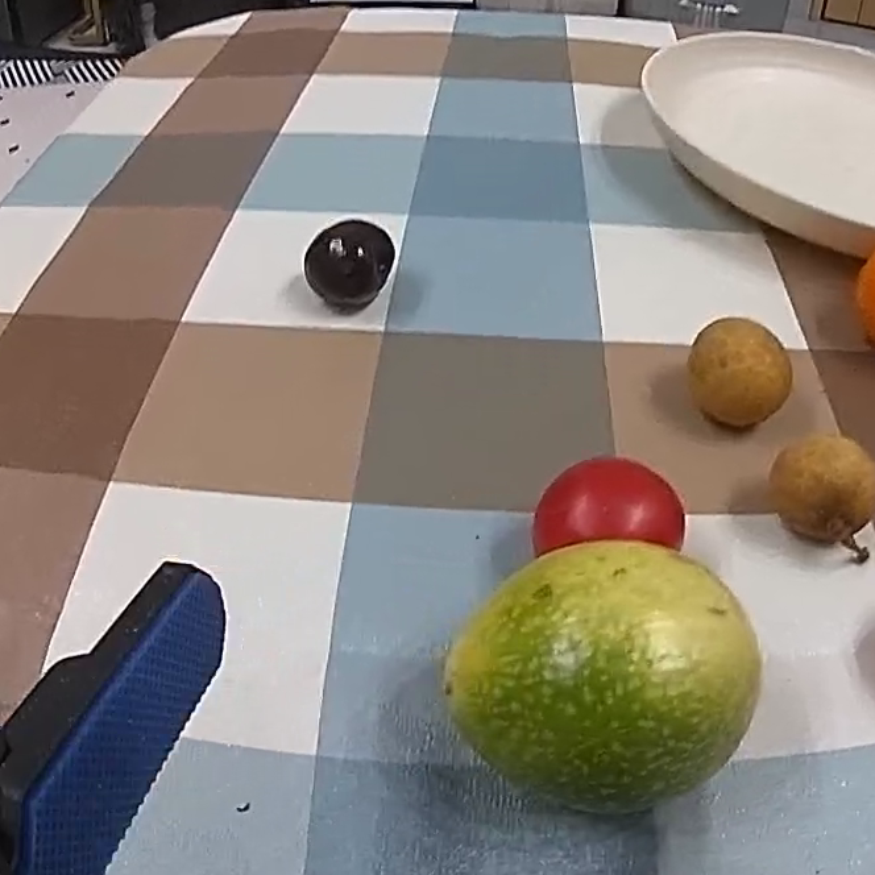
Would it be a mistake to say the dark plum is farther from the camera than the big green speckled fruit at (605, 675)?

no

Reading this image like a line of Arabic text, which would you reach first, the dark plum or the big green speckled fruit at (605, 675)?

the big green speckled fruit

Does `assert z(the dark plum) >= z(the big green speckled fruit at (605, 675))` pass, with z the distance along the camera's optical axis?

yes

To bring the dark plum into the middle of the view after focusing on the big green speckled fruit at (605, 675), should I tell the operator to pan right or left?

left

